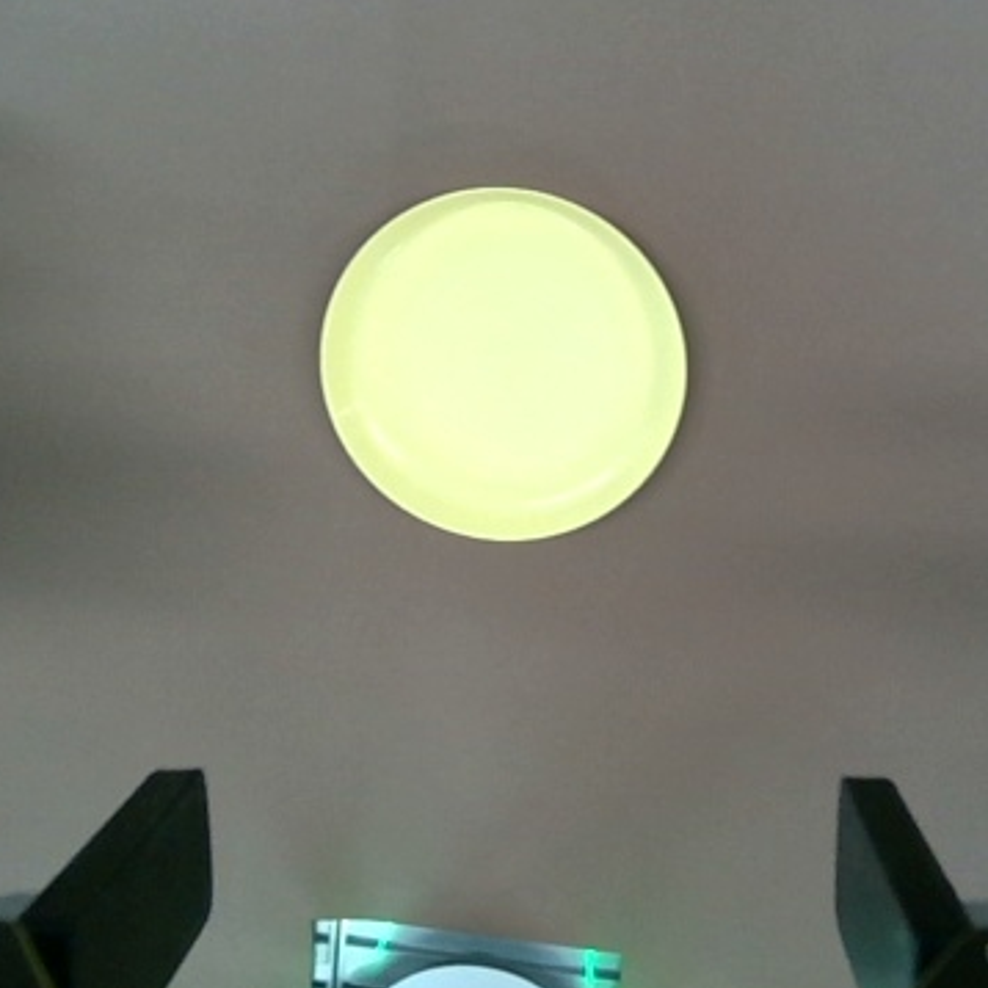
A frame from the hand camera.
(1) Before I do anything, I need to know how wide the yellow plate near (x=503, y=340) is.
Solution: 18.7 cm
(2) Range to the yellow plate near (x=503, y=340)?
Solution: 55.2 cm
